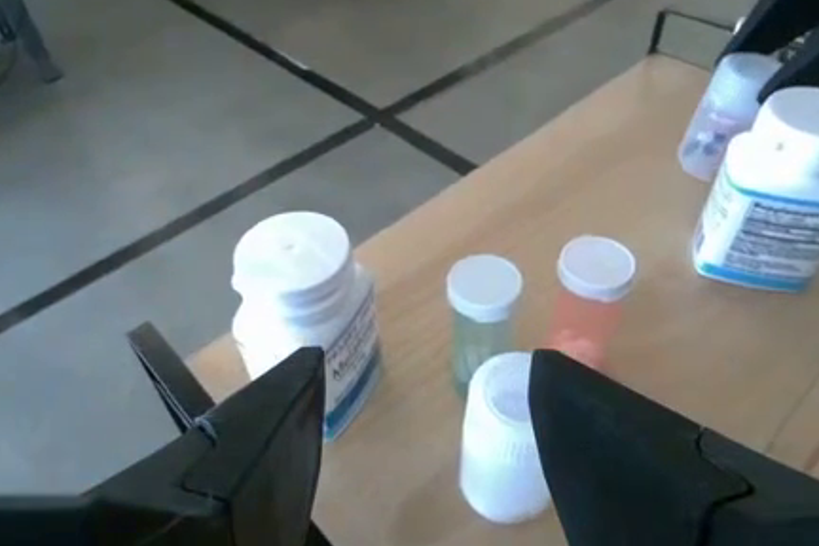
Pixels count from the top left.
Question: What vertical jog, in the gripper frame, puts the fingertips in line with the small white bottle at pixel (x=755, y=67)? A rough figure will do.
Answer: 2 inches up.

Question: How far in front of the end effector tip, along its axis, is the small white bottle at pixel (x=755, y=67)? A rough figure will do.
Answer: 9 inches.

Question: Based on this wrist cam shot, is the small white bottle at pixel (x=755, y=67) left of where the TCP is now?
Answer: No.

